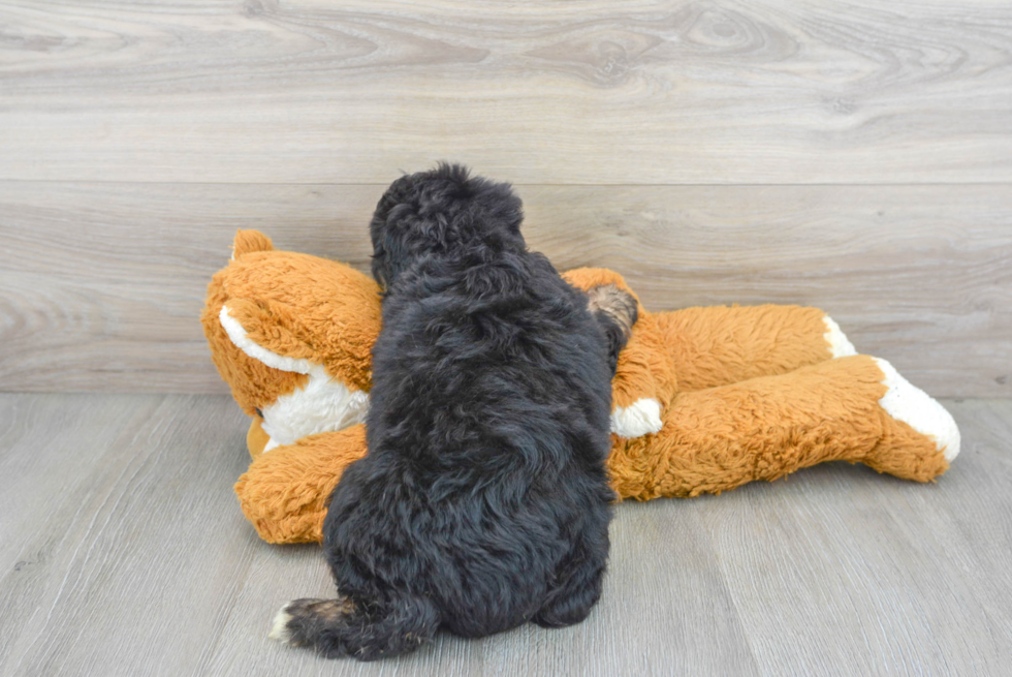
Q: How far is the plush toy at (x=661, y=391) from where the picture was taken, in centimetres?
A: 88.6cm
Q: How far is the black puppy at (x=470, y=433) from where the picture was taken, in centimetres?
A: 71.7cm
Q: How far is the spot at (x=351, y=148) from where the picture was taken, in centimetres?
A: 97.2cm
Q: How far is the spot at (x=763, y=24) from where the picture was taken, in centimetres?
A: 93.8cm
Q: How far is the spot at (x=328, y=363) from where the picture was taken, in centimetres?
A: 84.7cm
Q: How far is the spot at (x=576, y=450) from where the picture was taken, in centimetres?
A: 74.1cm
